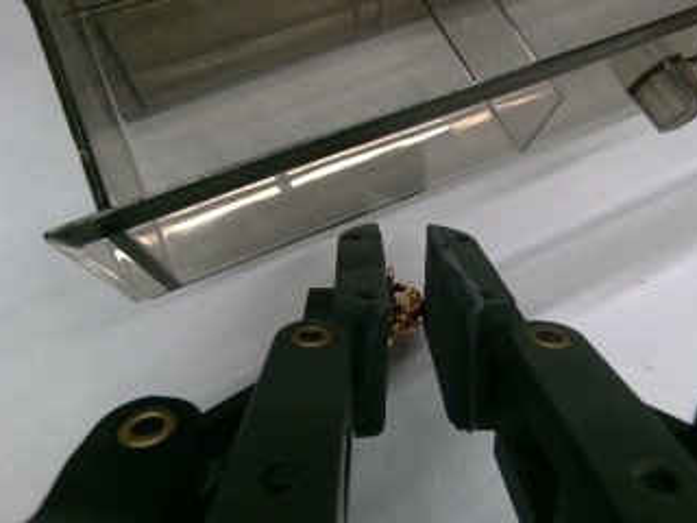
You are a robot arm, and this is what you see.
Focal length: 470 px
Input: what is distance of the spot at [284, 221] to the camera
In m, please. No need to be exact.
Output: 0.08 meters
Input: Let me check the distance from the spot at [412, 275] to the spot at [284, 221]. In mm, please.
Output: 41 millimeters
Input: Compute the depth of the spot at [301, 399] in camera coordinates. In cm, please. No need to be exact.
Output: 6 centimeters
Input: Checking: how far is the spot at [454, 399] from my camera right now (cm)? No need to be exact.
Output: 9 centimeters
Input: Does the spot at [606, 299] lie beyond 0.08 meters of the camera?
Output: yes
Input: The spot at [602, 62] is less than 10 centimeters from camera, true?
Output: yes
